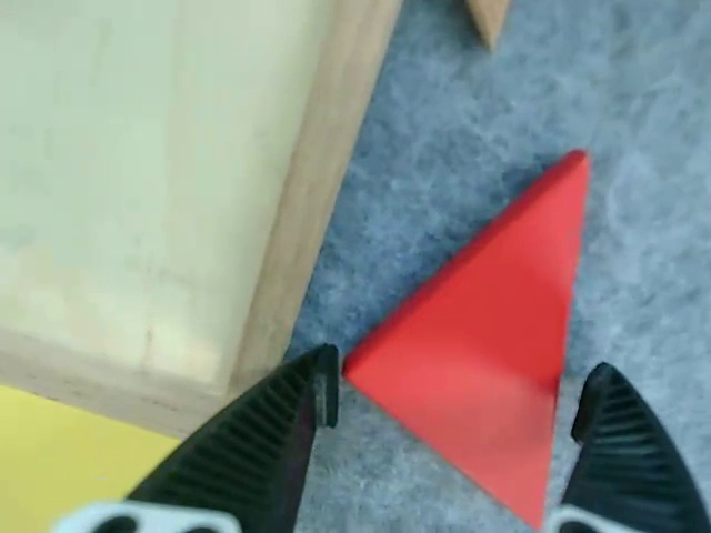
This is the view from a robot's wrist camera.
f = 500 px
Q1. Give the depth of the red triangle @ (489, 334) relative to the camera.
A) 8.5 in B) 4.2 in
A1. B)

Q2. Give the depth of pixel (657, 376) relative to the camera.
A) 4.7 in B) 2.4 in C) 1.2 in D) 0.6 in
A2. A)

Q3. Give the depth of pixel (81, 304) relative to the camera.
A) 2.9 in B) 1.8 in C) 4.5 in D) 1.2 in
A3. C)

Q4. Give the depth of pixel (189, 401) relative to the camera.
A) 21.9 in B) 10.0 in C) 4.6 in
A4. C)

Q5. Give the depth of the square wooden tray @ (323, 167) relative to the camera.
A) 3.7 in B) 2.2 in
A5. A)

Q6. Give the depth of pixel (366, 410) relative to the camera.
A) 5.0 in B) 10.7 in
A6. A)

